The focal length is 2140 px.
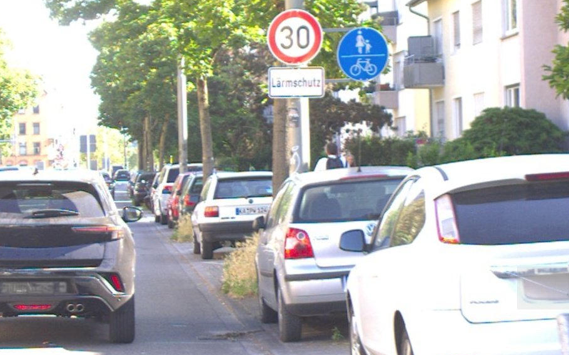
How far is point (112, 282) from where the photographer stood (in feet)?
58.8

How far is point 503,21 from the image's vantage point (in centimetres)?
7417

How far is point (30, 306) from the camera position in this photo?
17.9 meters

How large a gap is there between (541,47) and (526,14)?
2.75 meters

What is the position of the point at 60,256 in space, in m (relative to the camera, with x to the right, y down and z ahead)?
(-1.87, 0.66, 17.79)

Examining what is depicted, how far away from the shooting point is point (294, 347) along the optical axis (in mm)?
18075

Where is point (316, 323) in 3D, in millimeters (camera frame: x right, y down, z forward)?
(273, 1246, 18381)

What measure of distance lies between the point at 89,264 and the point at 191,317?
11.9ft

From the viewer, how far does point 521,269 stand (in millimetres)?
11173

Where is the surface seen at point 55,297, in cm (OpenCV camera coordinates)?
(-191, 100, 1782)

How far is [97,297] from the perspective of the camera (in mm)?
17830

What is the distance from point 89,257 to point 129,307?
0.54m

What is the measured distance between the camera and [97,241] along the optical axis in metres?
18.0

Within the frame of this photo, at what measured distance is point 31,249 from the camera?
1789 cm

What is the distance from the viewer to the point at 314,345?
18240mm
